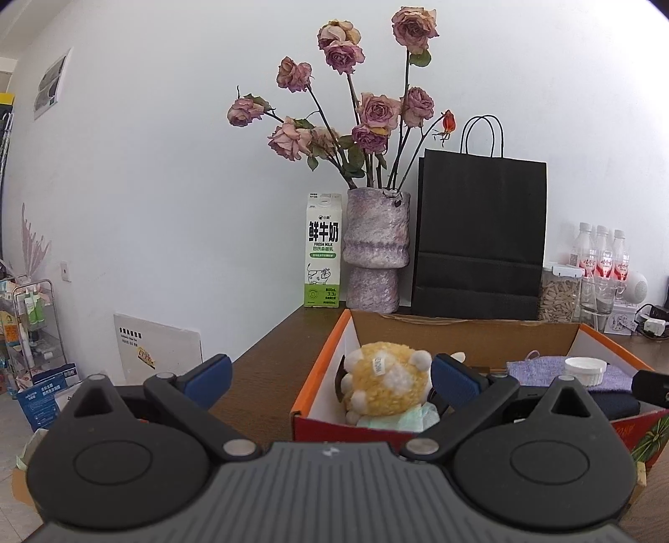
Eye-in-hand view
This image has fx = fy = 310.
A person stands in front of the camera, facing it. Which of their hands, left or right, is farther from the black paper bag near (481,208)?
Right
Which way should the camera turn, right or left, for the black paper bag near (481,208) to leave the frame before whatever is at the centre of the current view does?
Left
